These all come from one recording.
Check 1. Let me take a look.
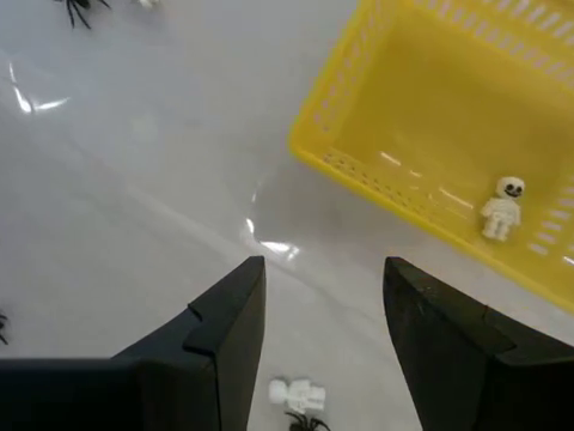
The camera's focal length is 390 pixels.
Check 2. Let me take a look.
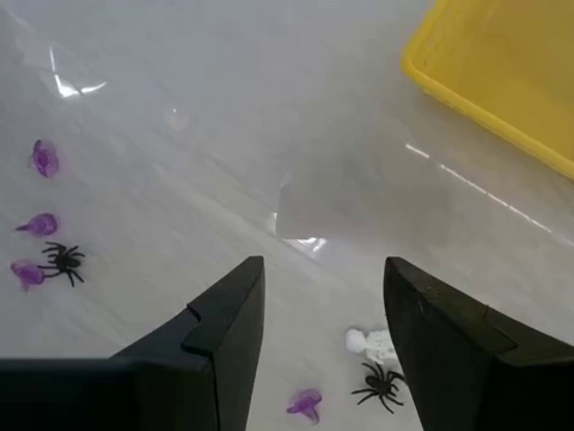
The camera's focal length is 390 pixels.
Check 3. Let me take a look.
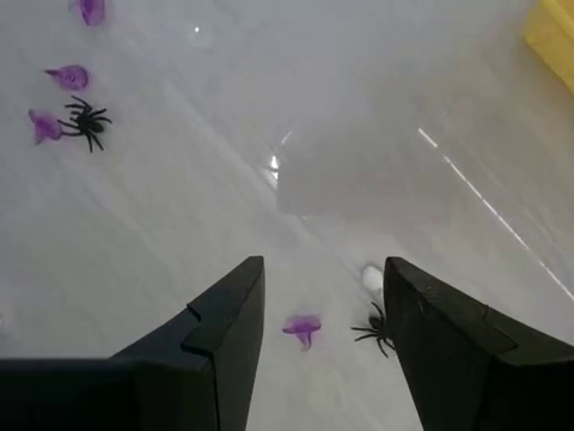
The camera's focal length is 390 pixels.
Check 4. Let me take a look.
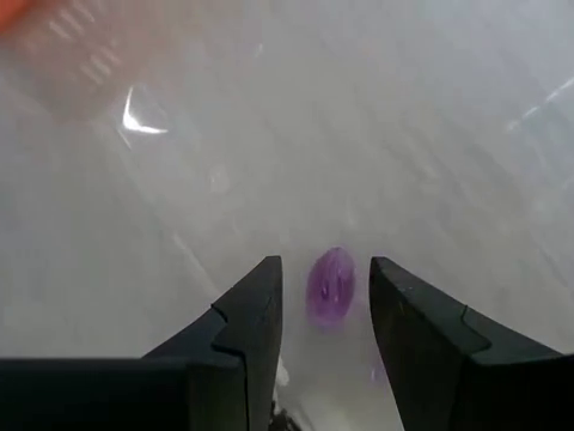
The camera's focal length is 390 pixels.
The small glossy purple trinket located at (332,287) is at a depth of 12.8 cm.
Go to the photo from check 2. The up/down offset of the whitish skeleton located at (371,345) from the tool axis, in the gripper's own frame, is 9.9 cm down.
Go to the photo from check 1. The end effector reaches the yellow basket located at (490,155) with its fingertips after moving 9.7 cm to the right, 1.1 cm up and 12.0 cm forward.
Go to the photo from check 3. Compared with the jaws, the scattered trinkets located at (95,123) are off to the left.
